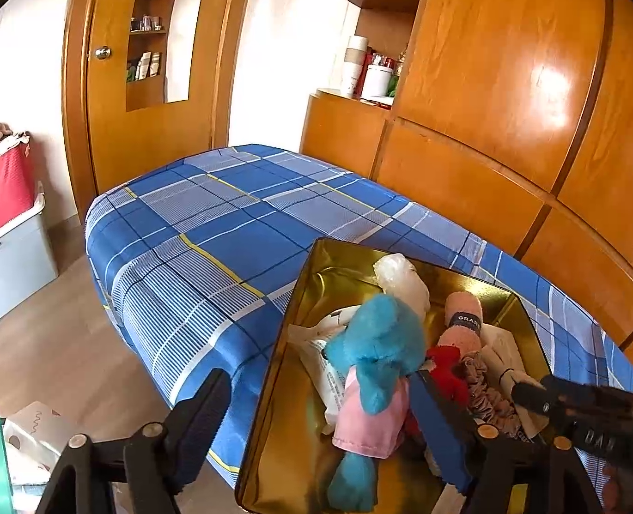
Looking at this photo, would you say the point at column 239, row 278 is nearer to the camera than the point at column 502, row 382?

No.

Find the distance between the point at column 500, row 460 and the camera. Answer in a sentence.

I'd say 0.052m.

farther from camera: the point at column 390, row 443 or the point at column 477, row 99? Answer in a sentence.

The point at column 477, row 99 is deeper.

